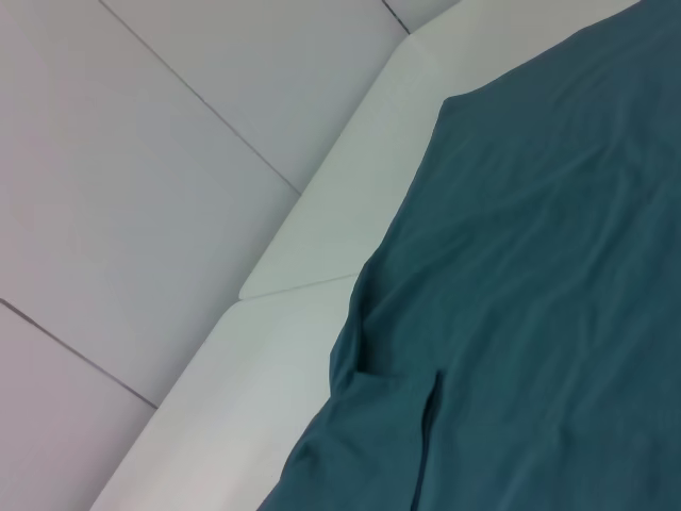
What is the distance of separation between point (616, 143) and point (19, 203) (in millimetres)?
677

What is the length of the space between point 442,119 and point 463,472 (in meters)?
0.48

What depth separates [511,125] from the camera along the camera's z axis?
0.63 m

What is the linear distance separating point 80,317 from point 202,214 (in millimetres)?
218

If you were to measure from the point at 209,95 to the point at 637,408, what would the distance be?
0.78m

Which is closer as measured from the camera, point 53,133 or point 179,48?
point 53,133

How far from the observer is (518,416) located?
37.2 cm

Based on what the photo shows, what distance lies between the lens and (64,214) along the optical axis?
0.82 m

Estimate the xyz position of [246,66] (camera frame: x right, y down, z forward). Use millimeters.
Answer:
(-153, -293, 990)

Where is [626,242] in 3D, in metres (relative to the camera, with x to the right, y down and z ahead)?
(0.174, -0.010, 0.406)

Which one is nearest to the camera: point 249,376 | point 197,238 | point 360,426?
point 360,426

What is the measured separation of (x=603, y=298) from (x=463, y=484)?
0.14 m

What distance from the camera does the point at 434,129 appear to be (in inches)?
29.59

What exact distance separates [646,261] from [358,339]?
23.4cm

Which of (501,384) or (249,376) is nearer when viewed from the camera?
(501,384)

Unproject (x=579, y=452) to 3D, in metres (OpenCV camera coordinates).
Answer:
(0.117, 0.098, 0.327)

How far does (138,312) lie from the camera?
2.857 ft

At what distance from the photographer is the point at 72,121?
837mm

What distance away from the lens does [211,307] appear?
3.047ft

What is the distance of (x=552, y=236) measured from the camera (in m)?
0.46

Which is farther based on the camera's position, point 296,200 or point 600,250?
point 296,200

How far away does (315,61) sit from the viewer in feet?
3.49

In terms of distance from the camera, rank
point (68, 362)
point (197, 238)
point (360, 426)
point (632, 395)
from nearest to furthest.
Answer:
1. point (632, 395)
2. point (360, 426)
3. point (68, 362)
4. point (197, 238)
